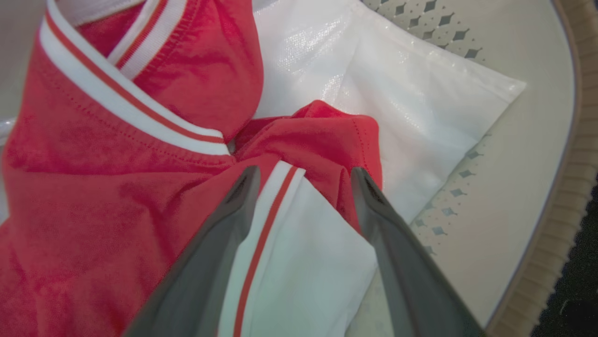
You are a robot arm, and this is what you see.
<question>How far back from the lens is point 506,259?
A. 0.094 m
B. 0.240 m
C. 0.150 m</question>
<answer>A. 0.094 m</answer>
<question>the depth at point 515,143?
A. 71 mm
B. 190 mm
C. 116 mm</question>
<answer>C. 116 mm</answer>
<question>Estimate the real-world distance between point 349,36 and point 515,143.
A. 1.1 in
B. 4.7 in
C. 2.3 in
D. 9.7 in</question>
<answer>B. 4.7 in</answer>
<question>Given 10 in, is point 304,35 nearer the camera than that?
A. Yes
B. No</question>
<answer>A. Yes</answer>
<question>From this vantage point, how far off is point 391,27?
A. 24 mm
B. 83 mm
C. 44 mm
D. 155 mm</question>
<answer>D. 155 mm</answer>
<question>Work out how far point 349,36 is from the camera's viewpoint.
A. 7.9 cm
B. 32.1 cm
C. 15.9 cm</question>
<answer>C. 15.9 cm</answer>
